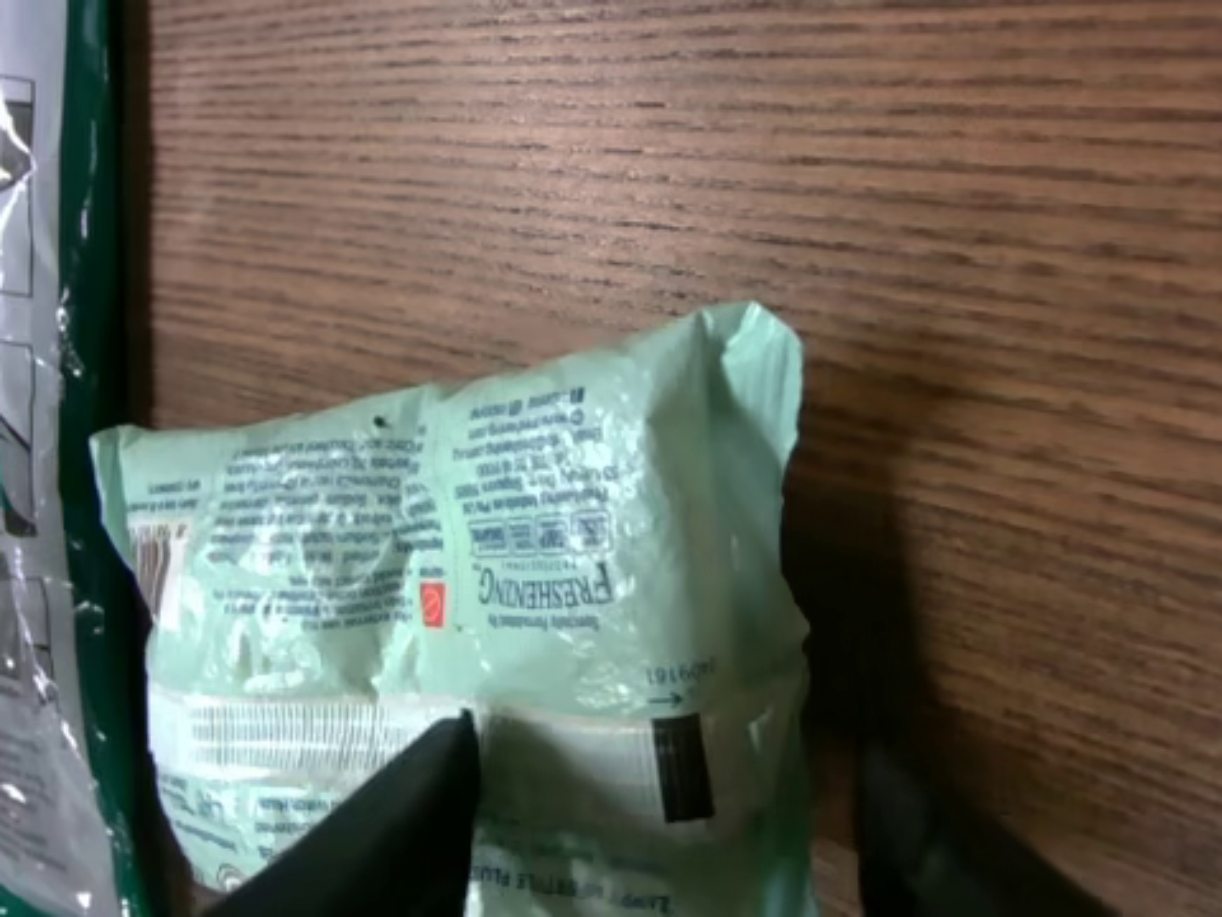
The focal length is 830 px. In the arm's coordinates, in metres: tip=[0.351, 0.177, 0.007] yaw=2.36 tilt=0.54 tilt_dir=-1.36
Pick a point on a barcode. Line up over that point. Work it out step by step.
Barcode: at (156, 538)
Spot straight below the gripper: (665, 759)
Gap right in the image ~ -0.069 m
Gap up in the image ~ 0.021 m
Image right, in the arm's axes = (cos(yaw), sin(yaw)) = (cos(2.36), sin(2.36)) = (-0.710, 0.704)
Image up, in the arm's axes = (-sin(yaw), cos(yaw)) = (-0.704, -0.710)
Move = gap right * image right + gap up * image up = -0.069 * (-0.710, 0.704) + 0.021 * (-0.704, -0.710) = (0.034, -0.063) m
Target = tip + move = (0.351, 0.177) + (0.034, -0.063) = (0.385, 0.114) m
Distance to move = sqrt(0.034**2 + (-0.063)**2) = 0.072 m
Already lined up (within 0.02 m)? 0.072 >= 0.02, so no
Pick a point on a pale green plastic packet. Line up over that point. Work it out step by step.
Pale green plastic packet: at (484, 546)
Spot straight below the gripper: (665, 759)
Gap right in the image ~ -0.015 m
Gap up in the image ~ 0.026 m
Image right, in the arm's axes = (cos(yaw), sin(yaw)) = (cos(2.36), sin(2.36)) = (-0.710, 0.704)
Image up, in the arm's axes = (-sin(yaw), cos(yaw)) = (-0.704, -0.710)
Move = gap right * image right + gap up * image up = -0.015 * (-0.710, 0.704) + 0.026 * (-0.704, -0.710) = (-0.008, -0.029) m
Target = tip + move = (0.351, 0.177) + (-0.008, -0.029) = (0.343, 0.148) m
Distance to move = sqrt((-0.008)**2 + (-0.029)**2) = 0.030 m
Already lined up (within 0.02 m)? 0.030 >= 0.02, so no
